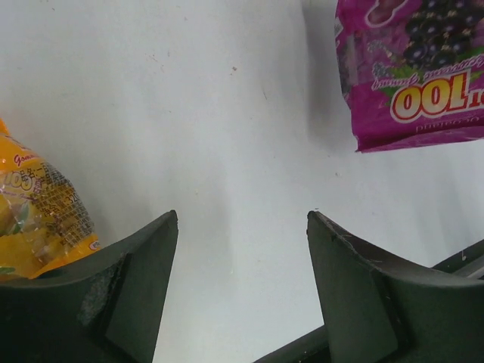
- With col = int(2 * x / width), which index would the orange-yellow candy bag at (48, 234) get, column 1 or column 0? Format: JSON
- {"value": "column 0"}
- Moving the orange-yellow candy bag at (48, 234) away from the photo's centre by pushing: which side is the pusher on, left or right? Format: JSON
- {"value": "right"}
